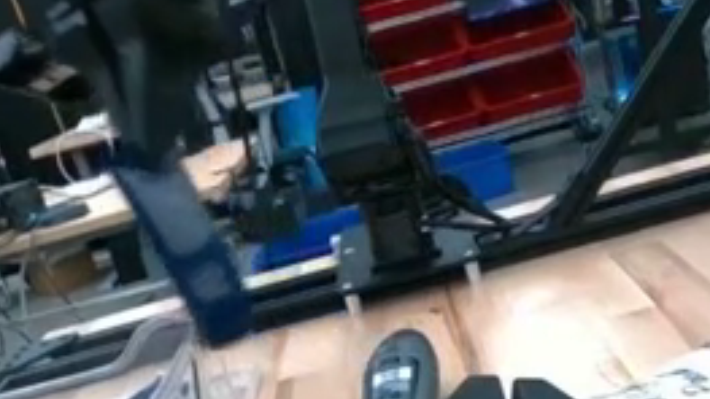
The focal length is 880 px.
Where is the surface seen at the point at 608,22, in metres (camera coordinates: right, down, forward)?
(1.071, -0.740, 3.663)

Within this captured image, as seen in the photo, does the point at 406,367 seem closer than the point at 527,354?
Yes

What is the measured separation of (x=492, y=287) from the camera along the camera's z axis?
71.6cm

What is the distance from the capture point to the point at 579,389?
0.506 meters

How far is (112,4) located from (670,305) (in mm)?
402

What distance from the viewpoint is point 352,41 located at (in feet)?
2.353

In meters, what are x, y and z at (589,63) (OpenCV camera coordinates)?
(1.039, -0.597, 3.833)

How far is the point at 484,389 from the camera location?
99 mm

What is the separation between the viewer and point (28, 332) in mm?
974

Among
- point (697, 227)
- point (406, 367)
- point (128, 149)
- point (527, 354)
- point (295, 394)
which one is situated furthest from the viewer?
point (697, 227)

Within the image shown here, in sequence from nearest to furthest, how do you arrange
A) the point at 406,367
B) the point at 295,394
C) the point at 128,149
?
1. the point at 128,149
2. the point at 406,367
3. the point at 295,394

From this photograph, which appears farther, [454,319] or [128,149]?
[454,319]

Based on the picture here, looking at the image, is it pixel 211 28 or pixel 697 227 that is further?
pixel 697 227

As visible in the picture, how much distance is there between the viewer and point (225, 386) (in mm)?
615

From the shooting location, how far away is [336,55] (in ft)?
2.361

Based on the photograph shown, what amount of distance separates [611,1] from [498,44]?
53.0 centimetres

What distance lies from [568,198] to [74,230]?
1516mm

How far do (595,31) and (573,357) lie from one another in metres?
3.350

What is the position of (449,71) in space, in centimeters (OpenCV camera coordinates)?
(38.9, -51.3, 357.1)

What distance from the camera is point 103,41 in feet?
1.368

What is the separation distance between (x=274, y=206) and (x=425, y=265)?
1673mm

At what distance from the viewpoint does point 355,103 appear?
2.354 feet

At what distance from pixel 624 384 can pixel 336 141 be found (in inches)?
12.65
